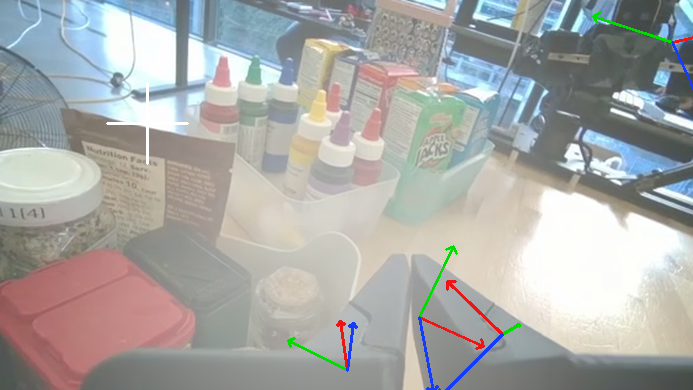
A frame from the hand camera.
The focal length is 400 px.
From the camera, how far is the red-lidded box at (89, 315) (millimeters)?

149 mm

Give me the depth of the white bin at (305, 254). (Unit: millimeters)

235 mm

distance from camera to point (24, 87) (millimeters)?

1380 mm

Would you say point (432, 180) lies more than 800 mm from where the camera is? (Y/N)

N

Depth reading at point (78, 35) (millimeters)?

3460 mm

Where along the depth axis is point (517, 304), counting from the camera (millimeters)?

342 mm

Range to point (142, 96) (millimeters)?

2728 mm

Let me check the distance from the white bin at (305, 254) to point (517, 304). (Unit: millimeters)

214 mm

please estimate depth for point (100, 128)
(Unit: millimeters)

199 mm

